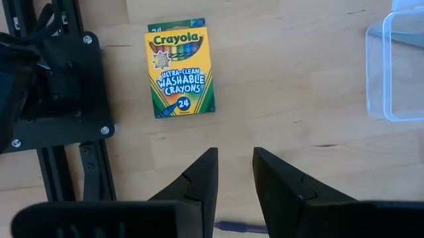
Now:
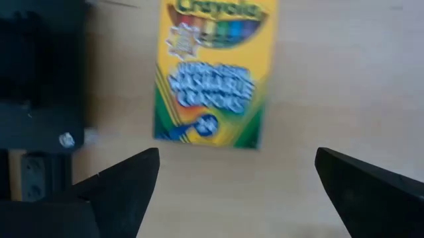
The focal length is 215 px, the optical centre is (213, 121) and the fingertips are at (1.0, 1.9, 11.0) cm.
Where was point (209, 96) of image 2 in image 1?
[181, 87]
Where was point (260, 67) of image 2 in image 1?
[206, 65]
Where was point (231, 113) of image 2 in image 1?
[195, 93]
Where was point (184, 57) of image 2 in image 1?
[163, 68]
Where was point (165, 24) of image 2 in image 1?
[149, 53]
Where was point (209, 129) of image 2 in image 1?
[185, 105]
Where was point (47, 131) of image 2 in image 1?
[92, 127]
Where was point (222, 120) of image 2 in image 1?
[191, 98]
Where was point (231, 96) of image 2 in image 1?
[193, 84]
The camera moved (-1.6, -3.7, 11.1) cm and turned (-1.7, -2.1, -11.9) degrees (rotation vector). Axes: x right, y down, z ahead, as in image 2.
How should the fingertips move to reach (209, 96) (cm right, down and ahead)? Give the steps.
Match in image 1: (181, 87)
Lens distortion: small
Without the rotation = (181, 87) rotated by (1.7, 2.1, 11.9) degrees = (197, 76)
Shift in y = 76 - 96 = -20 px
Pixels from centre = 76 - 121 = -45 px
Depth = (focal length × move down - pixels from centre × move ahead) / shift = (215 × (-3.7) - (-45) × 11.1) / (-20) = (-795.5 - (-499.5)) / (-20) = -296 / (-20) = 14.8 cm
Right of the camera = (x - centre x) × depth / focal length = (209 - 213) × 14.8 / 215 = -0.3 cm
Down from the camera = (y - centre y) × depth / focal length = (96 - 121) × 14.8 / 215 = -1.7 cm
Offset = (right, down, depth) - fingertips = (-0.3, -1.7, 14.8) - (1.0, 1.9, 11.0) = (-1.3, -3.6, 3.8) cm
Between the fingers? no
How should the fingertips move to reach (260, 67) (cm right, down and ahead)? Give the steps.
Match in image 1: (206, 65)
Lens distortion: small
Without the rotation = (206, 65) rotated by (1.7, 2.1, 11.9) degrees = (226, 59)
Shift in x = 226 - 260 = -34 px
Pixels from centre = 226 - 213 = 13 px
Depth = (focal length × move right - pixels from centre × move ahead) / shift = (215 × (-1.6) - 13 × 11.1) / (-34) = (-344 - 144.3) / (-34) = -488.3 / (-34) = 14.4 cm
Right of the camera = (x - centre x) × depth / focal length = (260 - 213) × 14.4 / 215 = 3.1 cm
Down from the camera = (y - centre y) × depth / focal length = (67 - 121) × 14.4 / 215 = -3.6 cm
Offset = (right, down, depth) - fingertips = (3.1, -3.6, 14.4) - (1.0, 1.9, 11.0) = (2.1, -5.5, 3.4) cm
Between the fingers? no
